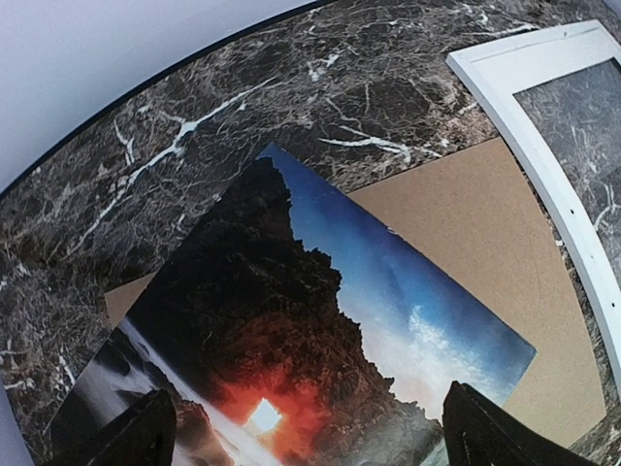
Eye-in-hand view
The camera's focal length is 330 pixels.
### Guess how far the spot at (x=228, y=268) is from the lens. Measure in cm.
Close to 26 cm.

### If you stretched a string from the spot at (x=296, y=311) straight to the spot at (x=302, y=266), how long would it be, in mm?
35 mm

